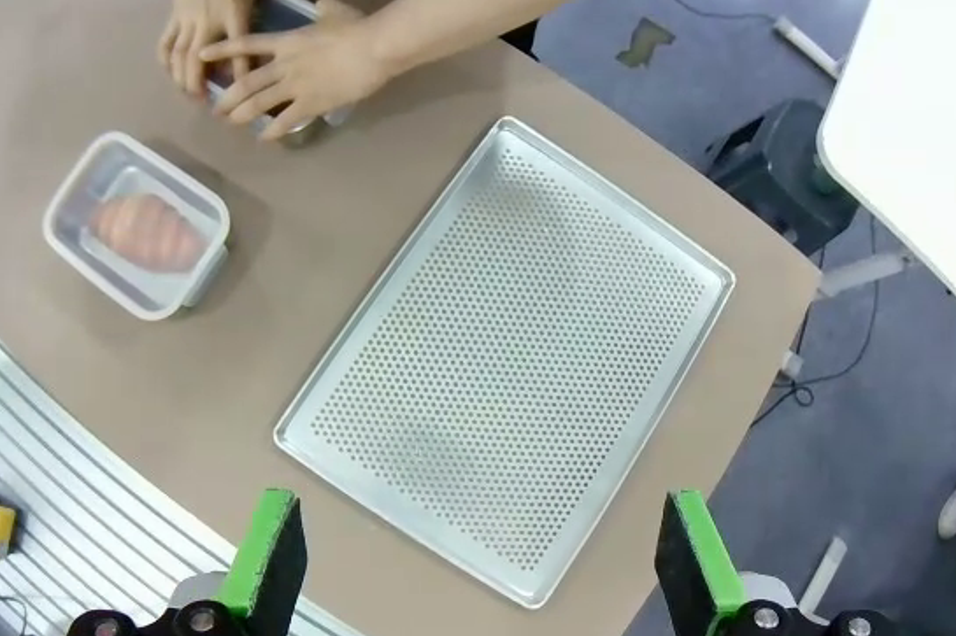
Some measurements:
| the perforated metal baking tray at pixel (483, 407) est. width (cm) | 31 |
